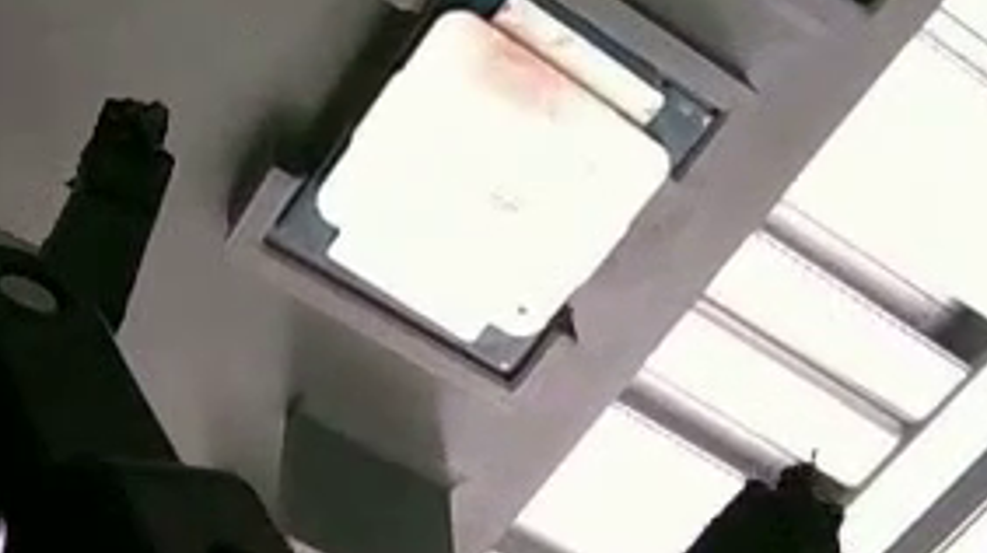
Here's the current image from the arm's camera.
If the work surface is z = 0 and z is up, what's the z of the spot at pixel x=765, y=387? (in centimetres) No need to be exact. Approx. 0 cm
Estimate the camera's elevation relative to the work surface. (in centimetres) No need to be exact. Approx. 22 cm
